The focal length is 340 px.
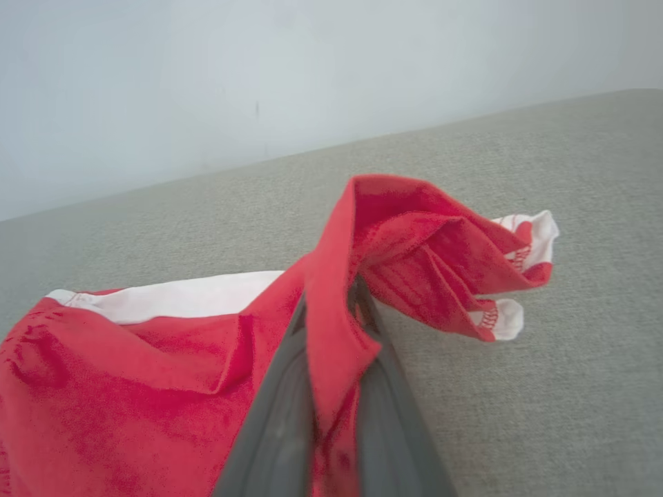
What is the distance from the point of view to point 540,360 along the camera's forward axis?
15.3cm

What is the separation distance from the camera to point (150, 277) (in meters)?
0.276

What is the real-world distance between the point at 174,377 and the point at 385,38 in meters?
0.417

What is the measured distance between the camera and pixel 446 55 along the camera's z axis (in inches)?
16.24

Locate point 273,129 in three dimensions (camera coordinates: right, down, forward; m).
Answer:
(-0.082, -0.168, 0.497)

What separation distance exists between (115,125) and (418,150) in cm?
45.1

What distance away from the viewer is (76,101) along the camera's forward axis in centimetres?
49.1

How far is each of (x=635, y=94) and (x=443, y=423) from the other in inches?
14.02

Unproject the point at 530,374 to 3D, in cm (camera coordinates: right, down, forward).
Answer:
(9.5, 6.0, 15.0)

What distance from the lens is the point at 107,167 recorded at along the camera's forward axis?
56.1 cm

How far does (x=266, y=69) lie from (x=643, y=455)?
0.493 metres

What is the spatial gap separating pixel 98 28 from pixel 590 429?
0.597m

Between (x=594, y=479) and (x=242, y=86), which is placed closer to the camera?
(x=594, y=479)

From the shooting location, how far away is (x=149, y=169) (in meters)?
0.558

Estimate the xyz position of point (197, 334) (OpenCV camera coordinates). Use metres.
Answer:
(-0.080, 0.052, 0.202)

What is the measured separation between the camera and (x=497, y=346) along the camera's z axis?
163mm

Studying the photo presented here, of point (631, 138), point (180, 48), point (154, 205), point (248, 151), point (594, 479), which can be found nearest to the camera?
point (594, 479)

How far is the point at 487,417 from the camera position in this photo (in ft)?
0.471

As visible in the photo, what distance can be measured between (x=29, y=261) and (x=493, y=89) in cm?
57.1

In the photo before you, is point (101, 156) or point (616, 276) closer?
point (616, 276)

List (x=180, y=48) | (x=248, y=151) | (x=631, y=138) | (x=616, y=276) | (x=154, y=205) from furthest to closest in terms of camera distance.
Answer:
(x=248, y=151), (x=180, y=48), (x=154, y=205), (x=631, y=138), (x=616, y=276)

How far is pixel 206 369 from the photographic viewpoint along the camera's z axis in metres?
0.183

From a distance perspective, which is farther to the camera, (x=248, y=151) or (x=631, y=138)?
(x=248, y=151)
